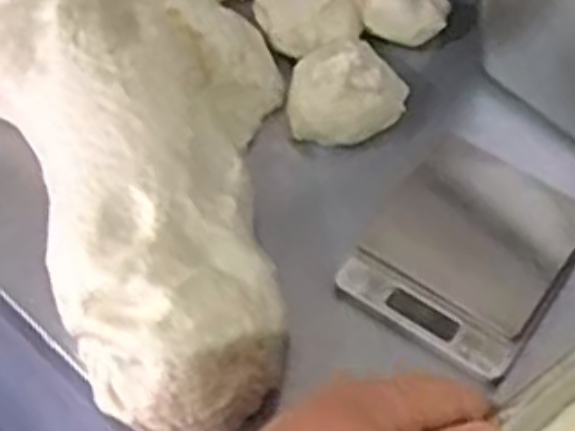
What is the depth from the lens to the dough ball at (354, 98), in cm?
65.5
